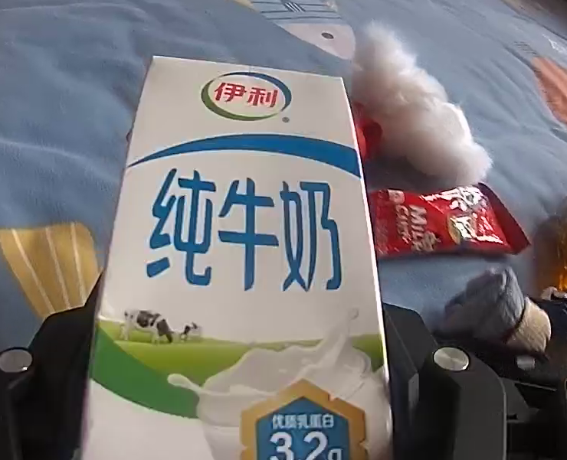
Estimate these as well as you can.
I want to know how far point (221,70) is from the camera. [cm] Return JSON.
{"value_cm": 10.8}

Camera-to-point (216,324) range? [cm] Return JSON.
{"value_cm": 7.9}

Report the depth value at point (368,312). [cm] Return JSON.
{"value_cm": 8.7}

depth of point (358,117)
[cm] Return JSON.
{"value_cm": 26.8}

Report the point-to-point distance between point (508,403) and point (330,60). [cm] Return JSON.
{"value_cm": 31.9}

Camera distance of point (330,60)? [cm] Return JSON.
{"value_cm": 35.0}

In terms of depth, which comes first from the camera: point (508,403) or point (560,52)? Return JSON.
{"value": "point (508,403)"}

